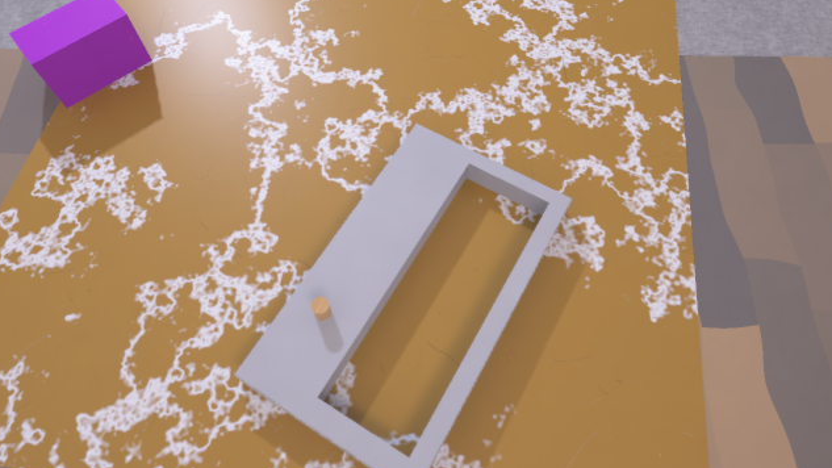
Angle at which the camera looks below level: 65°
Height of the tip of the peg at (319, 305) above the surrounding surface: 1 cm
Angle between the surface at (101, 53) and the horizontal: 90°
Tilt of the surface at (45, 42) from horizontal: 0°
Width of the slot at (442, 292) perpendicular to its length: 4 cm
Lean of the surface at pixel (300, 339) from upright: 90°
